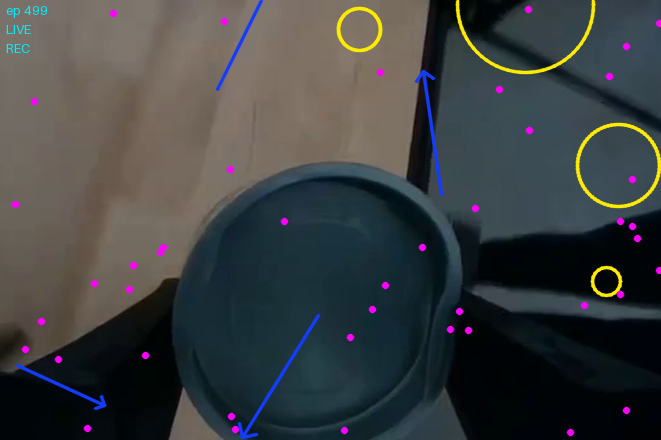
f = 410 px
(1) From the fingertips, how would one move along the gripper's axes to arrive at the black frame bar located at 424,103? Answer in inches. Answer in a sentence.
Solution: Relative to the jaws and in their own frame, the black frame bar located at 424,103 is 4.1 inches to the right, 1.6 inches up and 9.8 inches forward.
